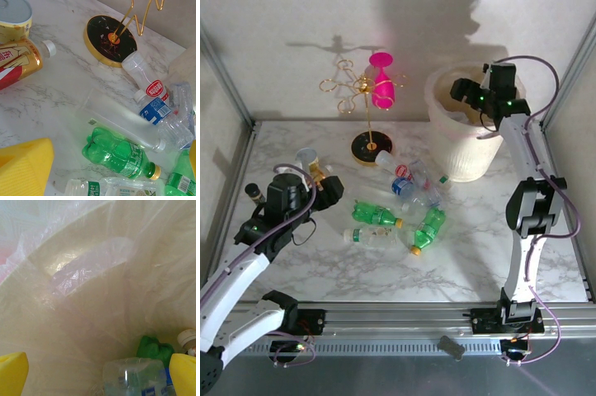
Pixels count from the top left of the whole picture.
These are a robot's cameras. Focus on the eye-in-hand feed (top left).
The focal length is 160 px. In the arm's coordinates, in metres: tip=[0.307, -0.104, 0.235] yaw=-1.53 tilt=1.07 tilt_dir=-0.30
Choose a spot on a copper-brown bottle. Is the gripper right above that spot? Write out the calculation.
Copper-brown bottle: pixel (14, 63)
Spot straight below the gripper: (52, 163)
Error right in the picture: about -0.091 m
Error up in the picture: about 0.137 m
Picture right, in the arm's axes = (cos(yaw), sin(yaw)) = (cos(-1.53), sin(-1.53)) = (0.041, -0.999)
Picture up, in the arm's axes = (-sin(yaw), cos(yaw)) = (0.999, 0.041)
Move = error right * picture right + error up * picture up = -0.091 * (0.041, -0.999) + 0.137 * (0.999, 0.041) = (0.133, 0.097) m
Goal = tip + move = (0.307, -0.104) + (0.133, 0.097) = (0.440, -0.007) m
Distance to move = sqrt(0.133^2 + 0.097^2) = 0.165 m
Lined up (within 0.02 m)? 0.165 >= 0.02, so no
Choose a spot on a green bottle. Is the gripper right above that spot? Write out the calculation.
Green bottle: pixel (120, 153)
Spot straight below the gripper: (52, 163)
Error right in the picture: about 0.099 m
Error up in the picture: about 0.020 m
Picture right, in the arm's axes = (cos(yaw), sin(yaw)) = (cos(-1.53), sin(-1.53)) = (0.041, -0.999)
Picture up, in the arm's axes = (-sin(yaw), cos(yaw)) = (0.999, 0.041)
Move = error right * picture right + error up * picture up = 0.099 * (0.041, -0.999) + 0.020 * (0.999, 0.041) = (0.024, -0.098) m
Goal = tip + move = (0.307, -0.104) + (0.024, -0.098) = (0.331, -0.202) m
Distance to move = sqrt(0.024^2 + (-0.098)^2) = 0.101 m
Lined up (within 0.02 m)? 0.101 >= 0.02, so no
